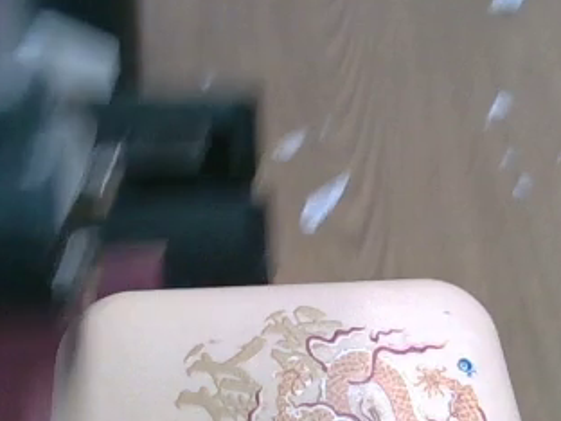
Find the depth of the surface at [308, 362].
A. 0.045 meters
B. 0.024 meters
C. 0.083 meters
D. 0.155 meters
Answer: C.
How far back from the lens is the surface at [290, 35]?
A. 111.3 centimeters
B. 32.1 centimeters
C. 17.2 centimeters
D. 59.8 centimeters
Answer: B.
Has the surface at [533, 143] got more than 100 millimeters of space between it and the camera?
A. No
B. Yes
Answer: B.
